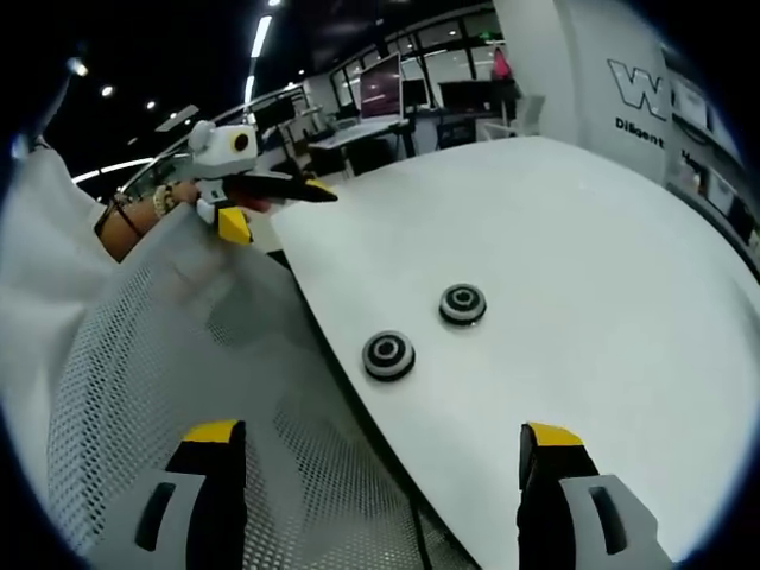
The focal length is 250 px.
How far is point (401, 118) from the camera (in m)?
0.570
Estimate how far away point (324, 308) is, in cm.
27.5
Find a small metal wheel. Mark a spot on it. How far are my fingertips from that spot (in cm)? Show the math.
Where the fingertips would meet: at (391, 415), depth ≈ 12.5 cm
Small metal wheel: at (388, 350), depth ≈ 20.2 cm
Ahead = object depth - fingertip depth = 20.2 - 12.5 = 7.7 cm
Right of the fingertips ≈ 0.0 cm
Down from the fingertips ≈ -2.1 cm
Total distance = √(ahead² + right² + down²) = √(7.7² + 0.0² + (-2.1)²) = 8.0 cm
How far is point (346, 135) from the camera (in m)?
0.628
